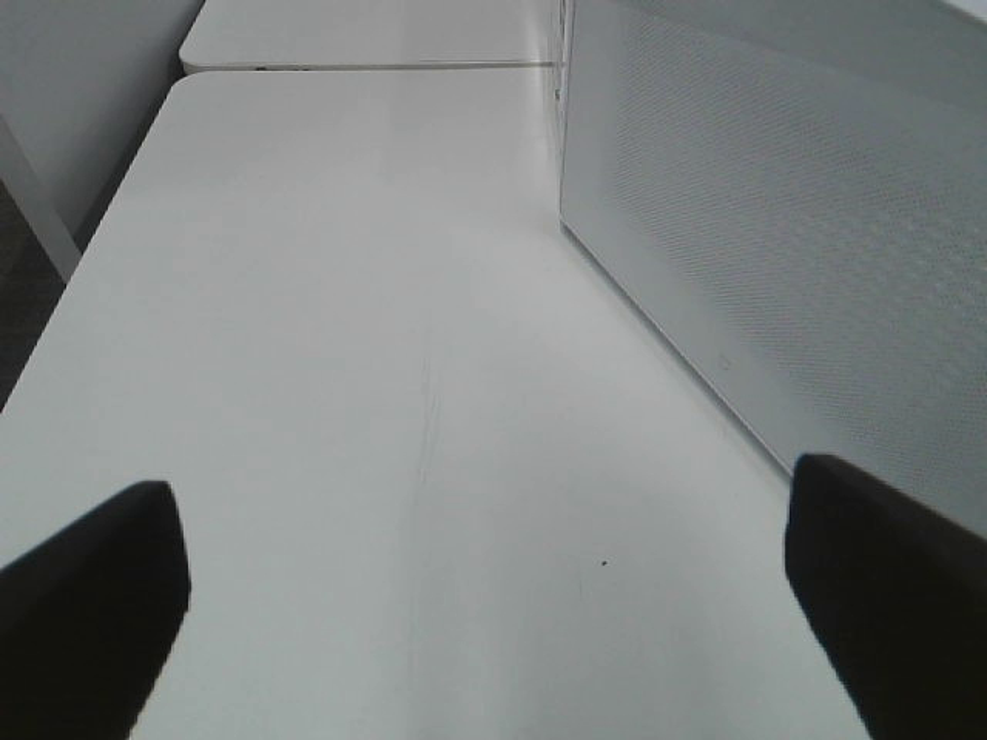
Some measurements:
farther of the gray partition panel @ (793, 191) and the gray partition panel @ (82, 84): the gray partition panel @ (82, 84)
